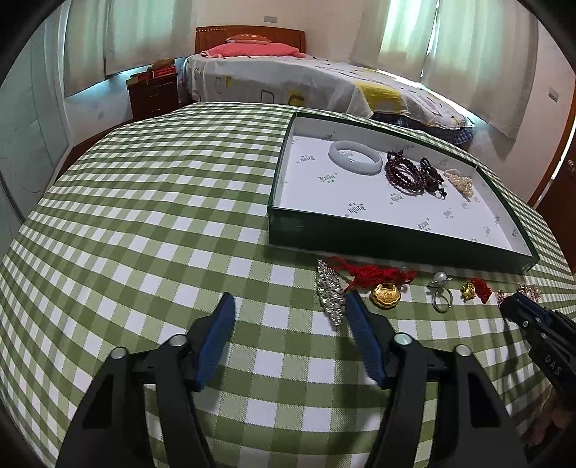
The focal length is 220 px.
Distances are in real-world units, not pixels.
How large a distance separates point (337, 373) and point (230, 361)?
5.9 centimetres

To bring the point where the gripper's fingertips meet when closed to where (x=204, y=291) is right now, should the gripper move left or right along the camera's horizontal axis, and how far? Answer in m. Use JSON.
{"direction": "left", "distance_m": 0.054}

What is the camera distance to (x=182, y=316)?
115 millimetres

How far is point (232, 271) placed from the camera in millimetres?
140

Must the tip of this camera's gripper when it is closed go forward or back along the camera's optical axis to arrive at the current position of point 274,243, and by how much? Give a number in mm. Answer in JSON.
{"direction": "forward", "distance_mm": 25}

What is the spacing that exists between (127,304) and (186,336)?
75 mm

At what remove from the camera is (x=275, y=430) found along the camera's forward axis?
3.15 inches

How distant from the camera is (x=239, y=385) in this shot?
0.10 m

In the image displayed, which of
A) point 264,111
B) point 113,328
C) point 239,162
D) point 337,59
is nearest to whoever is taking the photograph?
point 113,328

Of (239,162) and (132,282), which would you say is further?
(239,162)

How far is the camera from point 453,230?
19.2cm

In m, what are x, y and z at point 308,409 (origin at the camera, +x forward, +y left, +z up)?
(0.089, -0.009, -0.086)

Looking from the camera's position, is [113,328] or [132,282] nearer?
[113,328]

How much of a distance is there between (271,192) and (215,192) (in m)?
0.08

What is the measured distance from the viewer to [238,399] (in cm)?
9.0

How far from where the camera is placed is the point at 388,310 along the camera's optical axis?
0.431 ft

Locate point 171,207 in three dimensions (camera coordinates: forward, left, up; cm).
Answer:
(17.3, 10.6, 3.0)

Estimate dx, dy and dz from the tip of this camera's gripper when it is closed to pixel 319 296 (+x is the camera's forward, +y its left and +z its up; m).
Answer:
(0.004, -0.018, 0.000)

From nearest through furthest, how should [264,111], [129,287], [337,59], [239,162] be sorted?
[129,287] → [239,162] → [264,111] → [337,59]

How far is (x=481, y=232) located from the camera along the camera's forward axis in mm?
200

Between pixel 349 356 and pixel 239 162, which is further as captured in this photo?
pixel 239 162

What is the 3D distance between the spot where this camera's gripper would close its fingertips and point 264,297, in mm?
16

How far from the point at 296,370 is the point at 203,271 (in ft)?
0.28

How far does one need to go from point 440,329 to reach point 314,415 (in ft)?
0.34

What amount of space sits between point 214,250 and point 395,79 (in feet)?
6.25

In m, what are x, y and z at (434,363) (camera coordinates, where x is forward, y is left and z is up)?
(0.062, -0.055, -0.047)

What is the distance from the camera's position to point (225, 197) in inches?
7.34
